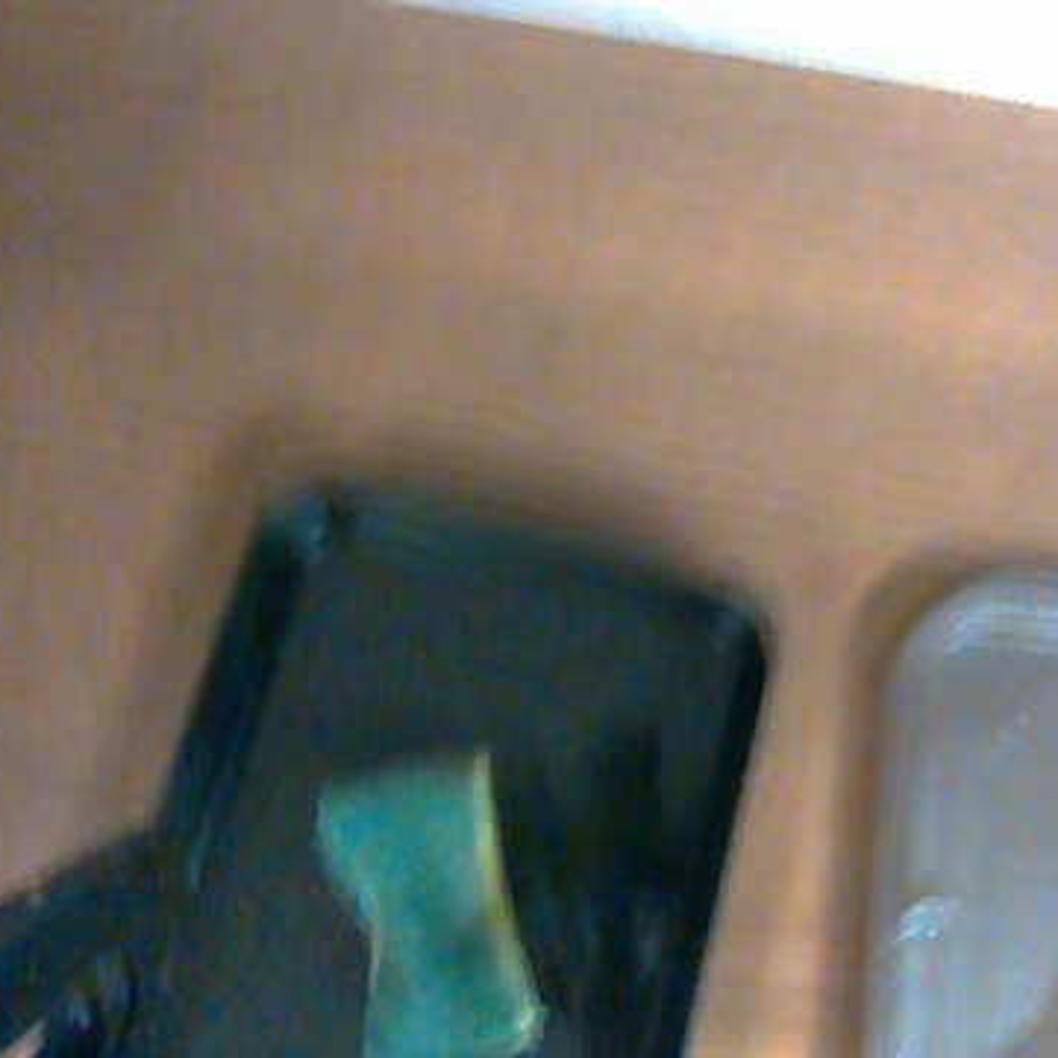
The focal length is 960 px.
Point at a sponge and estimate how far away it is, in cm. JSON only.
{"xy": [430, 897], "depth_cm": 35.0}
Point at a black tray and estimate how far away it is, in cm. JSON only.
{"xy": [603, 674], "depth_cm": 38.7}
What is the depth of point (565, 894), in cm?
36.1
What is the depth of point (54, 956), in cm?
7.4
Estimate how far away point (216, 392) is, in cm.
42.3
